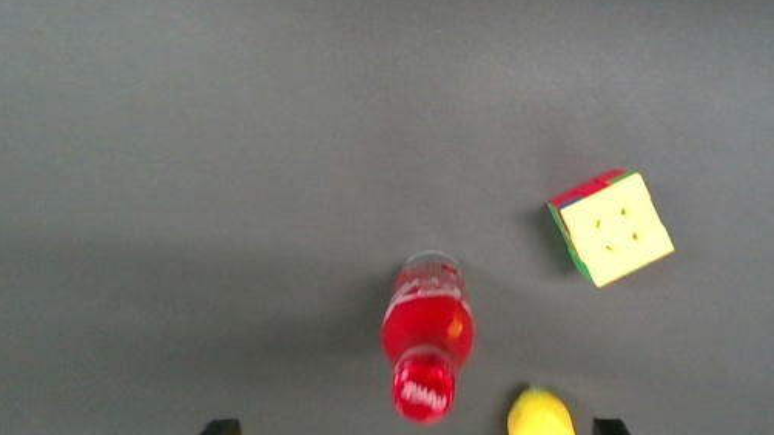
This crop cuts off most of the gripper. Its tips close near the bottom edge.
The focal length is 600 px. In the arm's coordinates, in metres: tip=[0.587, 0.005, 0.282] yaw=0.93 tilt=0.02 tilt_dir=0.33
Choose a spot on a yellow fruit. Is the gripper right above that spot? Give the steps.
Yellow fruit: pixel (538, 424)
Spot straight below the gripper: (426, 266)
Error right in the image: about 0.070 m
Error up in the image: about -0.107 m
Image right, in the arm's axes = (cos(yaw), sin(yaw)) = (cos(0.93), sin(0.93)) = (0.598, 0.802)
Image up, in the arm's axes = (-sin(yaw), cos(yaw)) = (-0.802, 0.598)
Move = error right * image right + error up * image up = 0.070 * (0.598, 0.802) + (-0.107) * (-0.802, 0.598) = (0.128, -0.008) m
New position = tip + move = (0.587, 0.005) + (0.128, -0.008) = (0.715, -0.003) m
Distance to move = sqrt(0.128^2 + (-0.008)^2) = 0.128 m
Lined up (within 0.02 m)? 0.128 >= 0.02, so no
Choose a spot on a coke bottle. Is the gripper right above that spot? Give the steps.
Coke bottle: pixel (429, 329)
Spot straight below the gripper: (426, 266)
Error right in the image: about 0.003 m
Error up in the image: about -0.014 m
Image right, in the arm's axes = (cos(yaw), sin(yaw)) = (cos(0.93), sin(0.93)) = (0.598, 0.802)
Image up, in the arm's axes = (-sin(yaw), cos(yaw)) = (-0.802, 0.598)
Move = error right * image right + error up * image up = 0.003 * (0.598, 0.802) + (-0.014) * (-0.802, 0.598) = (0.013, -0.006) m
New position = tip + move = (0.587, 0.005) + (0.013, -0.006) = (0.600, -0.001) m
Distance to move = sqrt(0.013^2 + (-0.006)^2) = 0.014 m
Lined up (within 0.02 m)? 0.014 < 0.02, so yes
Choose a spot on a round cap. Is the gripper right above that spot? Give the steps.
Round cap: pixel (421, 375)
Spot straight below the gripper: (426, 266)
Error right in the image: about -0.001 m
Error up in the image: about -0.024 m
Image right, in the arm's axes = (cos(yaw), sin(yaw)) = (cos(0.93), sin(0.93)) = (0.598, 0.802)
Image up, in the arm's axes = (-sin(yaw), cos(yaw)) = (-0.802, 0.598)
Move = error right * image right + error up * image up = -0.001 * (0.598, 0.802) + (-0.024) * (-0.802, 0.598) = (0.019, -0.015) m
New position = tip + move = (0.587, 0.005) + (0.019, -0.015) = (0.606, -0.010) m
Distance to move = sqrt(0.019^2 + (-0.015)^2) = 0.024 m
Lined up (within 0.02 m)? 0.024 >= 0.02, so no
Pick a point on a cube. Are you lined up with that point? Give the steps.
Cube: pixel (606, 218)
Spot straight below the gripper: (426, 266)
Error right in the image: about 0.111 m
Error up in the image: about 0.027 m
Image right, in the arm's axes = (cos(yaw), sin(yaw)) = (cos(0.93), sin(0.93)) = (0.598, 0.802)
Image up, in the arm's axes = (-sin(yaw), cos(yaw)) = (-0.802, 0.598)
Move = error right * image right + error up * image up = 0.111 * (0.598, 0.802) + 0.027 * (-0.802, 0.598) = (0.045, 0.105) m
New position = tip + move = (0.587, 0.005) + (0.045, 0.105) = (0.632, 0.110) m
Distance to move = sqrt(0.045^2 + 0.105^2) = 0.114 m
Lined up (within 0.02 m)? 0.114 >= 0.02, so no
